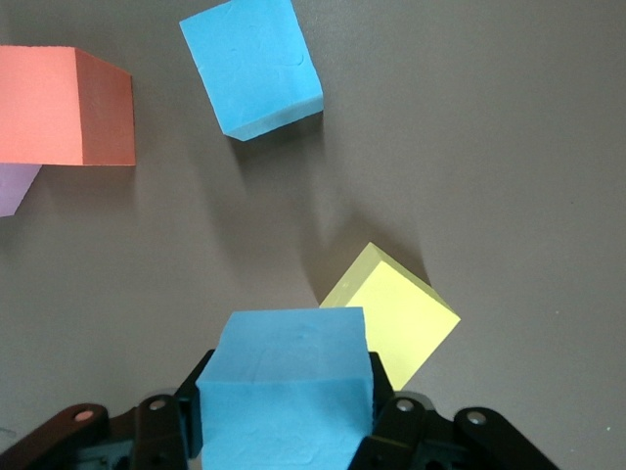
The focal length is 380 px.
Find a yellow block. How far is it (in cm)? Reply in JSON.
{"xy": [409, 320], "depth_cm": 22.5}
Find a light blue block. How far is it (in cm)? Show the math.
Pixel: (246, 44)
Edge pixels: (204, 84), (305, 44)
Span in pixels = sqrt((305 - 204)^2 + (84 - 44)^2) = 109 px
Physical span: about 5.8 cm
Distance = focal length * physical span / span in pixels = 380 * 5.8 / 109 = 20.2 cm
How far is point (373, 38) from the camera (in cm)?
25.2
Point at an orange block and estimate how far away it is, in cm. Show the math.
Pixel: (66, 100)
Edge pixels: (67, 47), (67, 164)
Span in pixels = 164 - 47 = 117 px
Physical span: about 6.1 cm
Distance = focal length * physical span / span in pixels = 380 * 6.1 / 117 = 19.8 cm
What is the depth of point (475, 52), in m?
0.25
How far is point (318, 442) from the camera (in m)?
0.12
